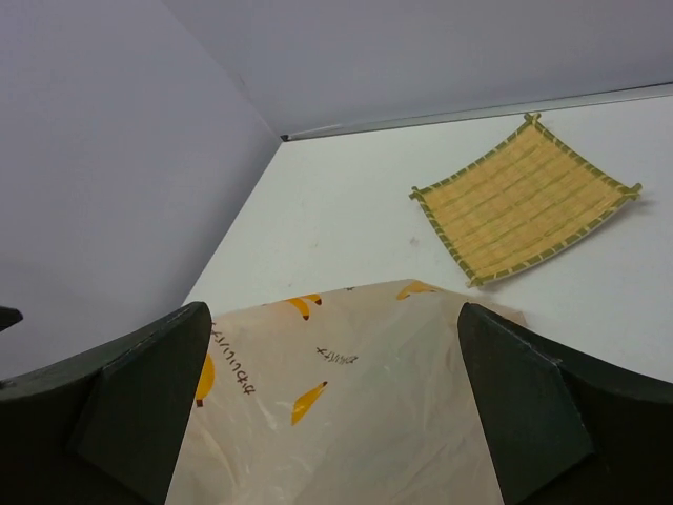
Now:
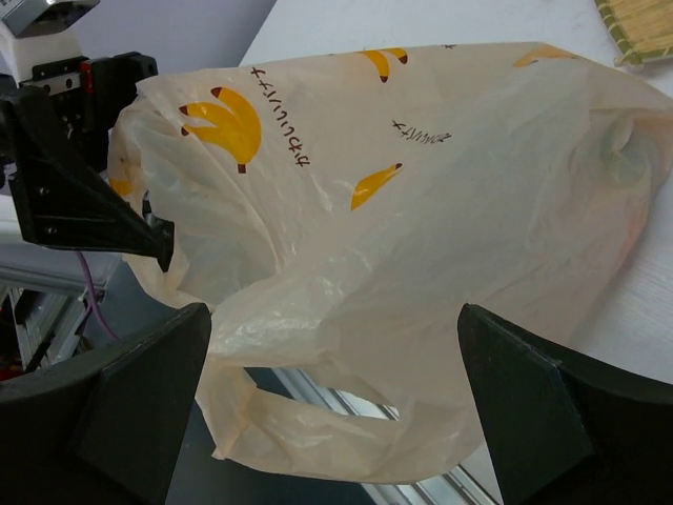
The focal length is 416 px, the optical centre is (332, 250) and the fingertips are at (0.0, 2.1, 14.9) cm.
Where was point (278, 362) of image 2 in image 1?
out of view
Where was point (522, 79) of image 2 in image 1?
[401, 310]
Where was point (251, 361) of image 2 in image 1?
out of view
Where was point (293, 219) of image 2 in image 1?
[245, 441]
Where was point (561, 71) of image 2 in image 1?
[425, 301]
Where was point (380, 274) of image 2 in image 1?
[318, 474]
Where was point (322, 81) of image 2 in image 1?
[259, 325]
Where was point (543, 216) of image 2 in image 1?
[433, 408]
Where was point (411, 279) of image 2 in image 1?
[344, 477]
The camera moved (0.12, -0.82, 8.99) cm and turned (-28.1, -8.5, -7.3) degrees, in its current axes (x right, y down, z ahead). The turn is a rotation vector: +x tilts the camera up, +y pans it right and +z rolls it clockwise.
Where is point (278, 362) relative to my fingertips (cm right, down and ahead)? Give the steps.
Same point in image 1: out of view, so can't triangulate
Estimated depth ≈ 20.1 cm
Right of the camera = (x - centre x) × depth / focal length = (278 - 332) × 20.1 / 416 = -2.6 cm
Down from the camera = (y - centre y) × depth / focal length = (362 - 250) × 20.1 / 416 = 5.4 cm
From the fingertips = (right, down, depth) - fingertips = (-2.6, 5.4, 20.1) - (0.0, 2.1, 14.9) = (-2.6, 3.3, 5.2) cm
Between the fingers? no
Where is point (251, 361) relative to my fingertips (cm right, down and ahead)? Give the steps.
Same point in image 1: out of view, so can't triangulate
Estimated depth ≈ 20.3 cm
Right of the camera = (x - centre x) × depth / focal length = (251 - 332) × 20.3 / 416 = -4.0 cm
Down from the camera = (y - centre y) × depth / focal length = (361 - 250) × 20.3 / 416 = 5.4 cm
From the fingertips = (right, down, depth) - fingertips = (-4.0, 5.4, 20.3) - (0.0, 2.1, 14.9) = (-4.0, 3.3, 5.4) cm
Between the fingers? no
